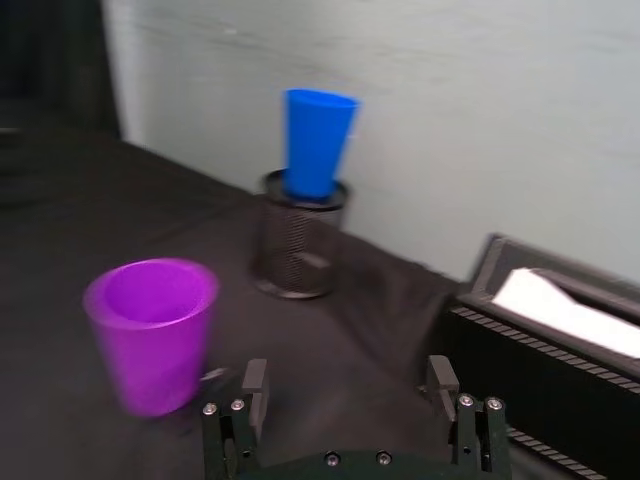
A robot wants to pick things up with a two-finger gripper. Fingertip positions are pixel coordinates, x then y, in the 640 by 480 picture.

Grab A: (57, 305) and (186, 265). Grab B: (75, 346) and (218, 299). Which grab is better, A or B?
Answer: B

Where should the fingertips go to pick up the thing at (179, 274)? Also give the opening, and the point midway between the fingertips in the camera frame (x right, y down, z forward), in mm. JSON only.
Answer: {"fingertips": [[74, 338], [228, 321]], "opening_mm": 84, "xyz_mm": [-96, 52, 232]}

